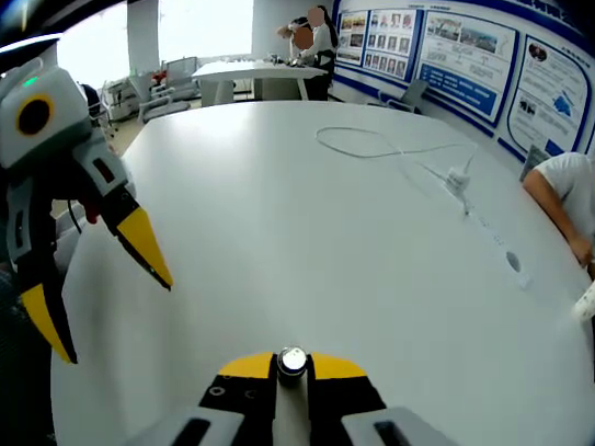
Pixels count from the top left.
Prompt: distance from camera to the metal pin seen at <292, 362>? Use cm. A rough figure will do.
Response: Estimated at 10 cm.

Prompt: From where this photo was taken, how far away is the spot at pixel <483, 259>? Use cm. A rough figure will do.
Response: I'd say 23 cm.

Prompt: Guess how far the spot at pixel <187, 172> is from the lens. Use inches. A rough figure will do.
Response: I'd estimate 12 in.

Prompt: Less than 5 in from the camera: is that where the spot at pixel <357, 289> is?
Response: no

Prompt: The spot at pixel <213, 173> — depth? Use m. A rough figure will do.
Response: 0.31 m.

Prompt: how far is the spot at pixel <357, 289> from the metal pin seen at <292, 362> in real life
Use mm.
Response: 104 mm or so.

